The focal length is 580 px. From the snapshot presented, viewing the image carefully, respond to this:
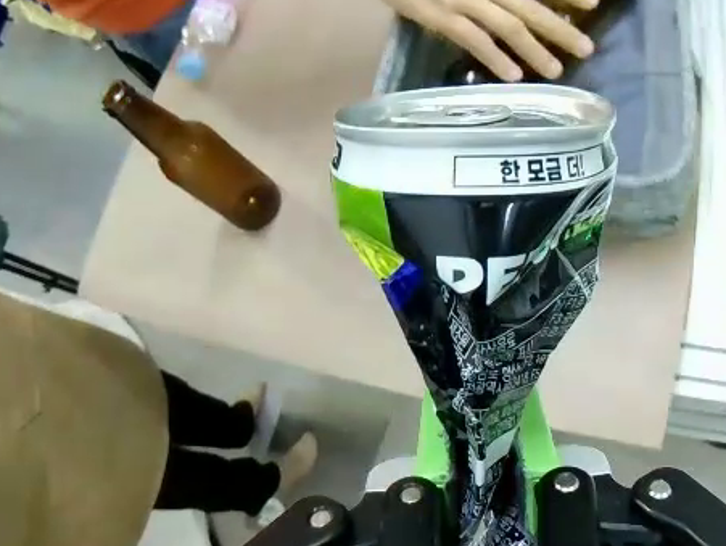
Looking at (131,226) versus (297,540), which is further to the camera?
(131,226)

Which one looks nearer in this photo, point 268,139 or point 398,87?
point 398,87

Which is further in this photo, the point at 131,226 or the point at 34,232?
the point at 34,232

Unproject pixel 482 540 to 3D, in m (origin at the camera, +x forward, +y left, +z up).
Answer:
(0.112, -0.025, -0.056)

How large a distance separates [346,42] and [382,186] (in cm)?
51.7

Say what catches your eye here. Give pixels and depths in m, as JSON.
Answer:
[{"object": "dark can", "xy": [475, 276], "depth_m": 0.091}, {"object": "Bottle bin", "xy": [659, 68], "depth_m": 0.410}]

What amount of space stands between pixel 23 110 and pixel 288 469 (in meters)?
2.070

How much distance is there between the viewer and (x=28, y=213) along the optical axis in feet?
6.505

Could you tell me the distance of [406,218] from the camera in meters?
0.092

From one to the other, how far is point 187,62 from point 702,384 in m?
0.616

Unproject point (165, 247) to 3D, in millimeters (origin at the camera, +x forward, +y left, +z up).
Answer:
(572, 202, 26)

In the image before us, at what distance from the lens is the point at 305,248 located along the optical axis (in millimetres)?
502

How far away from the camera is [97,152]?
1910 millimetres

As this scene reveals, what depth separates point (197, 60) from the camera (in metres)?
0.601

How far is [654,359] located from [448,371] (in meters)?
0.318

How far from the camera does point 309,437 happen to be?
129.0cm

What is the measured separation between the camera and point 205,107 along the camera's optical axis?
0.614 metres

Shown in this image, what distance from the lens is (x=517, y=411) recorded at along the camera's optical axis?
107mm
